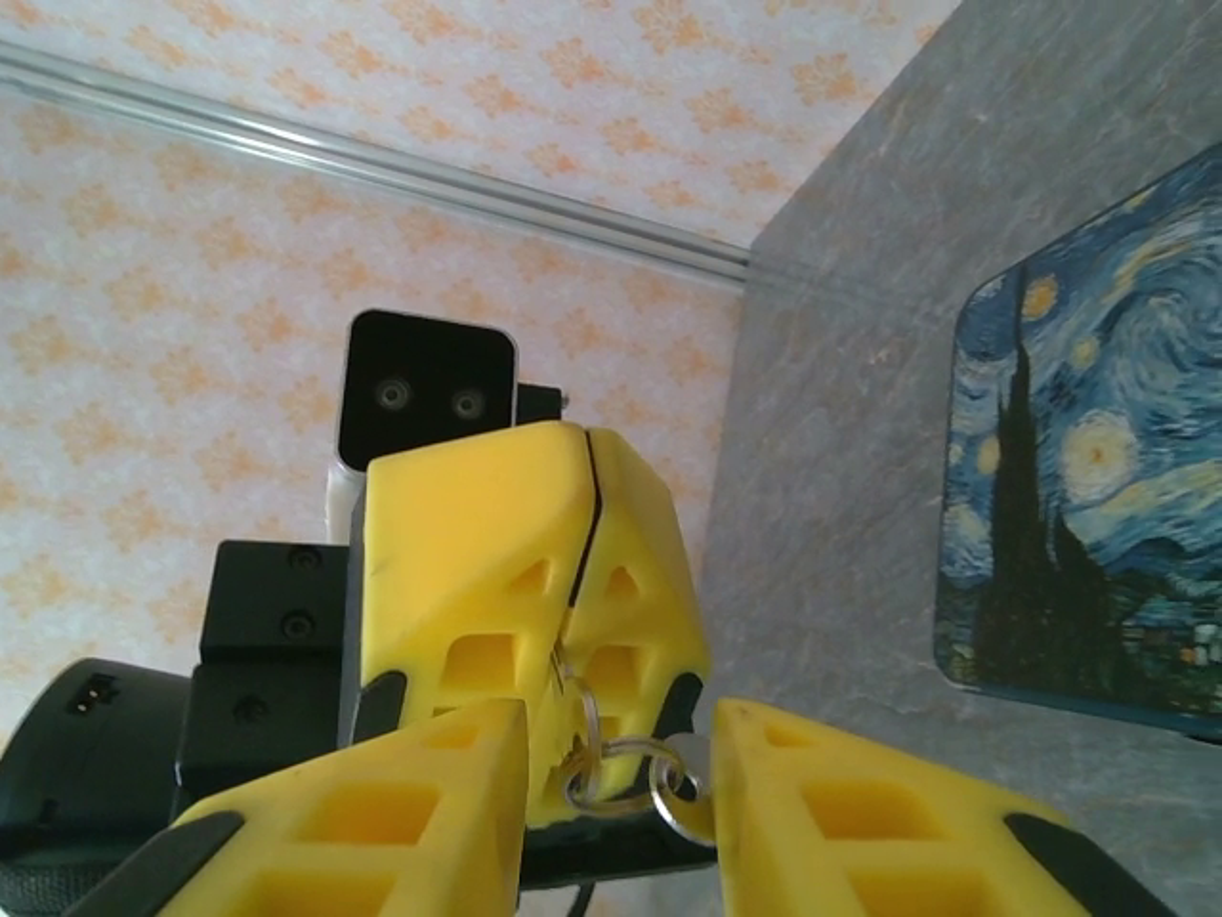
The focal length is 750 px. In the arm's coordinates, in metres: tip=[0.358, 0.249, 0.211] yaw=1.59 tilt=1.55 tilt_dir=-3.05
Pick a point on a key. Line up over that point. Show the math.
Key: at (596, 751)
Spot straight below the gripper: (621, 733)
Gap right in the picture ≈ -0.015 m
Gap up in the picture ≈ 0.009 m (measured in the arm's xy plane; from this camera angle, the point appears below the landing spot)
Picture right, in the arm's axes = (cos(yaw), sin(yaw)) = (cos(1.59), sin(1.59)) = (-0.019, 1.000)
Picture up, in the arm's axes = (-sin(yaw), cos(yaw)) = (-1.000, -0.019)
Move = gap right * picture right + gap up * picture up = -0.015 * (-0.019, 1.000) + 0.009 * (-1.000, -0.019) = (-0.009, -0.015) m
New position = tip + move = (0.358, 0.249) + (-0.009, -0.015) = (0.349, 0.234) m
Length of the move = sqrt((-0.009)^2 + (-0.015)^2) = 0.017 m
Lined up already (within 0.02 m)? 0.017 < 0.02, so yes
